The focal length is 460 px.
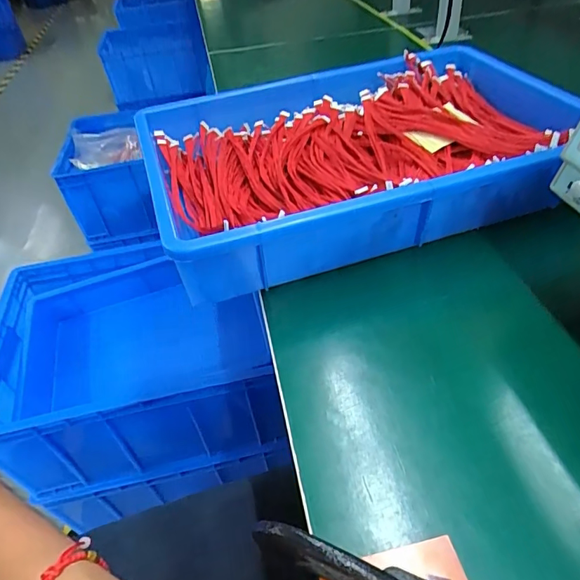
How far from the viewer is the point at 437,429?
298mm

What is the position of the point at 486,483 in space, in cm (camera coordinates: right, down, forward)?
(11.7, 11.5, 26.6)

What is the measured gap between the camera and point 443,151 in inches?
18.05

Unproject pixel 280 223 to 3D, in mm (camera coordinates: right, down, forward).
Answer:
(-7, -50, 350)

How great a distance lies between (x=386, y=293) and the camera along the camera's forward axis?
1.274 ft

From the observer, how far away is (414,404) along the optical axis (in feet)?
1.031

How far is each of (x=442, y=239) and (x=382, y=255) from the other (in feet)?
0.208

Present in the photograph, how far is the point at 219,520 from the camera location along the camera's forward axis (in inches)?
17.58

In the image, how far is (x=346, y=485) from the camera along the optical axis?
0.275m

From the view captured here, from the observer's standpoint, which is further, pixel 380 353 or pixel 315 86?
pixel 315 86

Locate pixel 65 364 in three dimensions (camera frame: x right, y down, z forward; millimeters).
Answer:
(-399, 132, 822)

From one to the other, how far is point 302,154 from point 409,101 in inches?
5.77

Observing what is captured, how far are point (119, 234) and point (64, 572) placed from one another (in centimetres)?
125.4

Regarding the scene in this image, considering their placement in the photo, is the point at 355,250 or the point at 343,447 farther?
the point at 355,250

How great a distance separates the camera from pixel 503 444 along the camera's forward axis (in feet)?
0.933

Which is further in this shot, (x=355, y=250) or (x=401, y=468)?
(x=355, y=250)

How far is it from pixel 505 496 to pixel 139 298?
2.578ft

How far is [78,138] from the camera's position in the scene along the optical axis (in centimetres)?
134.2

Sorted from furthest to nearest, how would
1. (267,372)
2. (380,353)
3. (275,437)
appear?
(275,437) → (267,372) → (380,353)

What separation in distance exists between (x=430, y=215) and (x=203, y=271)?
0.649 feet

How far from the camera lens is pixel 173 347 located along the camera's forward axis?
814 mm

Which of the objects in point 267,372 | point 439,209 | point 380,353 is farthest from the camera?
point 267,372

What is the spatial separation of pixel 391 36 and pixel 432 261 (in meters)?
0.726
